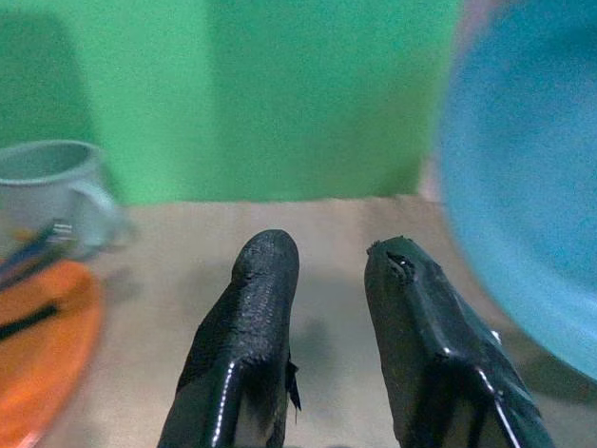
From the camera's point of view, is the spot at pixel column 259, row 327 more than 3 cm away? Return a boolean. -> True
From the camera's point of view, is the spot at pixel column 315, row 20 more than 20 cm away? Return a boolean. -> True
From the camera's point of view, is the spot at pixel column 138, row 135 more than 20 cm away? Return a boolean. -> True
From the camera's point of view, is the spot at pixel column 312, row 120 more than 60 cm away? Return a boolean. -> False
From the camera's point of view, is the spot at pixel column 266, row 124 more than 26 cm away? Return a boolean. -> True
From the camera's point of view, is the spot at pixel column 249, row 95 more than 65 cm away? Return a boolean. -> False
